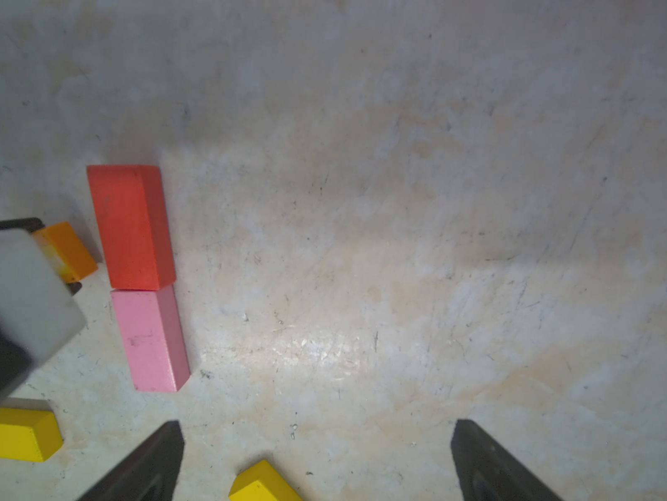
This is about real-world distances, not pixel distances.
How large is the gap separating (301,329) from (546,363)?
132 millimetres

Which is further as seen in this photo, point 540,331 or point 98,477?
point 98,477

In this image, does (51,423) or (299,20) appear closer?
(299,20)

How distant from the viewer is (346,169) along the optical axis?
136 millimetres

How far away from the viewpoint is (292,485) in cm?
18.5

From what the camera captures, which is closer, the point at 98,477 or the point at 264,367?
the point at 264,367

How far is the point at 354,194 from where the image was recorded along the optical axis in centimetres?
13.9

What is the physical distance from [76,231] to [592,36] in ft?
0.855

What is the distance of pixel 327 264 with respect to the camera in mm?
148

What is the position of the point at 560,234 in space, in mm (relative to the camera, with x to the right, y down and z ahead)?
(106, -7, 136)

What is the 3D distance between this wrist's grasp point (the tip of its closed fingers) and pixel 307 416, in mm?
90

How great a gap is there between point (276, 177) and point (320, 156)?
0.079 feet

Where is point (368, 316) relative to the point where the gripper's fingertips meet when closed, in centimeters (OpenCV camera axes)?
(2.2, -2.1, 6.0)

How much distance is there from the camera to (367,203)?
139 millimetres

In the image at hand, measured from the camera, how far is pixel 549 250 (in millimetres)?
138

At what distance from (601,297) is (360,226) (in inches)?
4.75

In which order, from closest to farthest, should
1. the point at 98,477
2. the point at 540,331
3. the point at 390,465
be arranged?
1. the point at 540,331
2. the point at 390,465
3. the point at 98,477

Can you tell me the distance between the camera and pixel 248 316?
0.159 meters

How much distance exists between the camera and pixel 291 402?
6.69 inches

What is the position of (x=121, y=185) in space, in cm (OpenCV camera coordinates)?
(-10.2, -2.9, 13.1)

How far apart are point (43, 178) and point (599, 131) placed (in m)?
0.274

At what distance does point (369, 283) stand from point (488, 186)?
0.229ft

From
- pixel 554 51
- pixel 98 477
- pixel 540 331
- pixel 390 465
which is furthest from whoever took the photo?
pixel 98 477

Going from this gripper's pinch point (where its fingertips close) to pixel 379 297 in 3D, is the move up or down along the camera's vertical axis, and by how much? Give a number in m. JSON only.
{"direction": "up", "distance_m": 0.030}

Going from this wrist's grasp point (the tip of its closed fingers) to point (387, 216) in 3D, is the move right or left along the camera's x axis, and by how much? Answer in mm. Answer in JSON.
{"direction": "right", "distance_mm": 30}

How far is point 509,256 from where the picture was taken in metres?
0.140

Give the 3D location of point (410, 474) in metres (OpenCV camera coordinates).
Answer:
(0.049, 0.133, 0.176)
